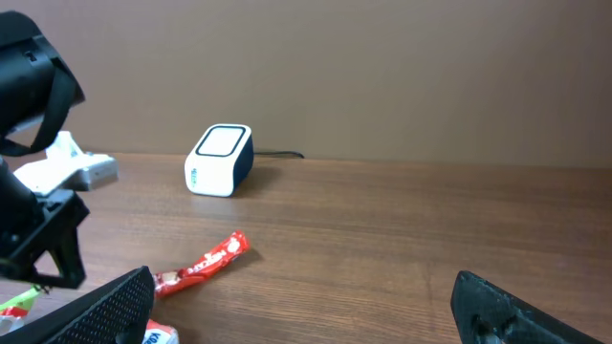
(1) the red snack bar wrapper @ x=204, y=265 less than 200 millimetres from the end effector fingertips
(A) Yes (B) No
Solution: B
(2) The distance from the gripper fingertips to the white barcode scanner @ x=219, y=159 is what?
(A) 431 millimetres (B) 606 millimetres
Solution: A
